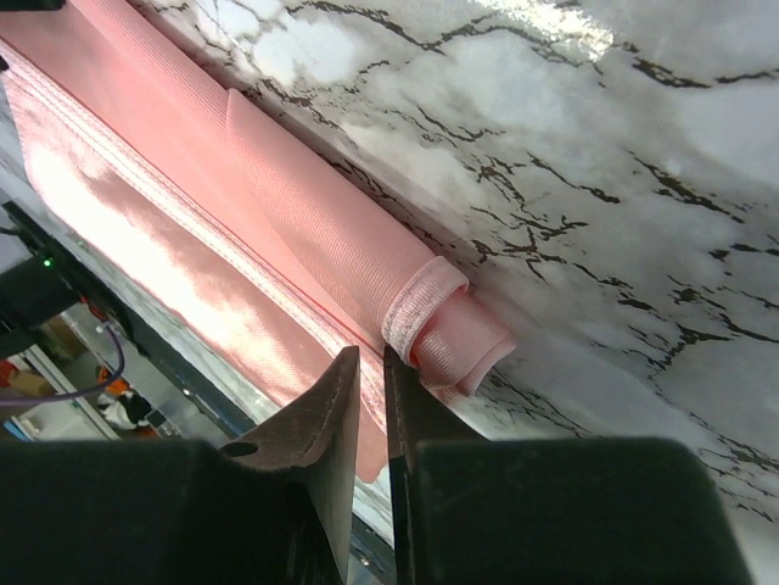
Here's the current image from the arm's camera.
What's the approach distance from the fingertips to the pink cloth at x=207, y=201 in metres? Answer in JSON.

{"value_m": 0.045}

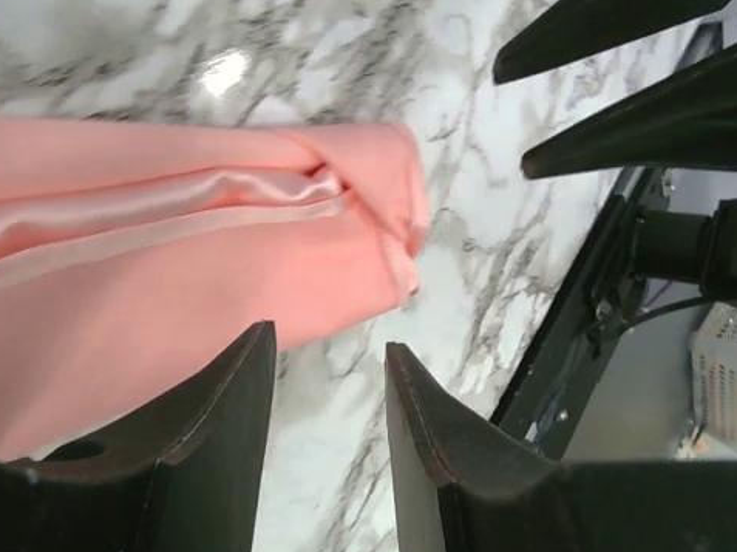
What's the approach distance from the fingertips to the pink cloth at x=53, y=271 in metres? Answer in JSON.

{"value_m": 0.023}

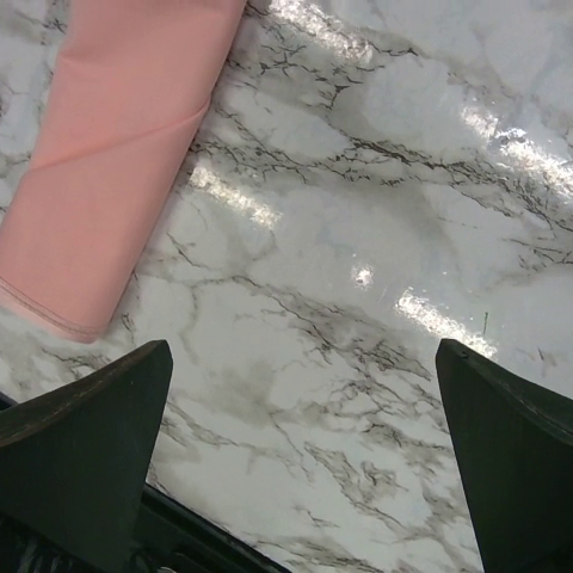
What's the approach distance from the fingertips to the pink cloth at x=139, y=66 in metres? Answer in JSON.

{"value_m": 0.162}

